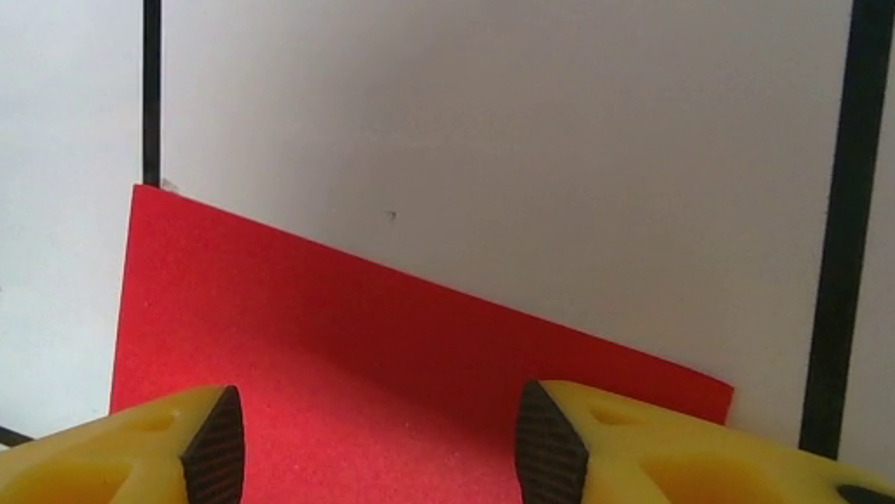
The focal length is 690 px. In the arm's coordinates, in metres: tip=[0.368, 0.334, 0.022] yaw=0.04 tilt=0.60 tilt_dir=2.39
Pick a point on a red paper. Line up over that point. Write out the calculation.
Red paper: at (334, 349)
Spot straight below the gripper: (409, 394)
Gap right in the picture ≈ -0.012 m
Gap up in the picture ≈ 0.005 m
Picture right, in the arm's axes = (cos(yaw), sin(yaw)) = (cos(0.04), sin(0.04)) = (0.999, 0.040)
Picture up, in the arm's axes = (-sin(yaw), cos(yaw)) = (-0.040, 0.999)
Move = gap right × picture right + gap up × picture up = -0.012 × (0.999, 0.040) + 0.005 × (-0.040, 0.999) = (-0.012, 0.005) m
New position = tip + move = (0.368, 0.334) + (-0.012, 0.005) = (0.356, 0.339) m
Length of the move = √((-0.012)² + 0.005²) = 0.013 m
Lined up to begin with (within 0.02 m)? 0.013 < 0.02, so yes
